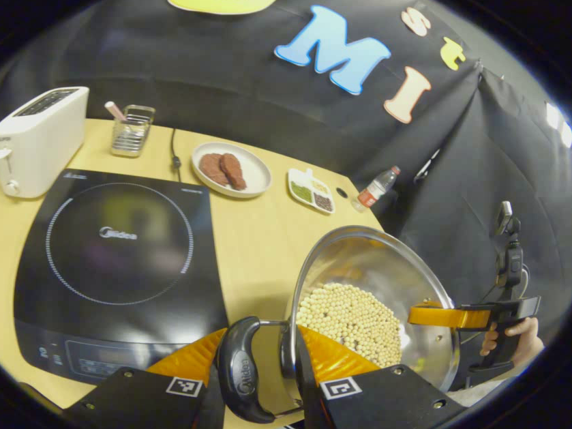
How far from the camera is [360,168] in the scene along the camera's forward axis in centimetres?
102.9

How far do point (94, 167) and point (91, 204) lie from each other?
185 millimetres

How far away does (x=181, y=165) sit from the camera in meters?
0.433

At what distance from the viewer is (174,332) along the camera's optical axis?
7.37 inches

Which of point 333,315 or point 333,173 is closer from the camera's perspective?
point 333,315

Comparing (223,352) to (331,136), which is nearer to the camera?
(223,352)

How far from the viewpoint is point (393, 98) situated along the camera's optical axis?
72.3cm

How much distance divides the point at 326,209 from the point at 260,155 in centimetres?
30.0

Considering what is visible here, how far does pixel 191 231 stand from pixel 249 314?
17.2 centimetres

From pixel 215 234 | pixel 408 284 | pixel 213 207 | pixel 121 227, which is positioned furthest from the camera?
pixel 213 207

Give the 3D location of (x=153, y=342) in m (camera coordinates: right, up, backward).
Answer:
(-0.139, -0.157, -0.163)

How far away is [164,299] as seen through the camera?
0.689 feet

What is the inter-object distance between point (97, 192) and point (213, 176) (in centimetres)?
26.6

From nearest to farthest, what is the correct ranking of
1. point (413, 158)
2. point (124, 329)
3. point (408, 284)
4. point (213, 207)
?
1. point (124, 329)
2. point (408, 284)
3. point (213, 207)
4. point (413, 158)

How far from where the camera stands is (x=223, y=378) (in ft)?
0.229

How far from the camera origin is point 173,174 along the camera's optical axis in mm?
436

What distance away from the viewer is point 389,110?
772 mm

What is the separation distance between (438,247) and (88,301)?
1223 millimetres

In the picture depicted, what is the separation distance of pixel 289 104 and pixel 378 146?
506mm

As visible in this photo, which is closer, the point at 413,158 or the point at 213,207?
the point at 213,207

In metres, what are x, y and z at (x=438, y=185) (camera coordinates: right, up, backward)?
(0.753, 0.171, -0.877)

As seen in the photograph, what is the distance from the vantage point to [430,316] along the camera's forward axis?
0.726 feet

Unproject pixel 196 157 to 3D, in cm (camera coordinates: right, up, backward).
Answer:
(-21.9, 16.2, -49.0)
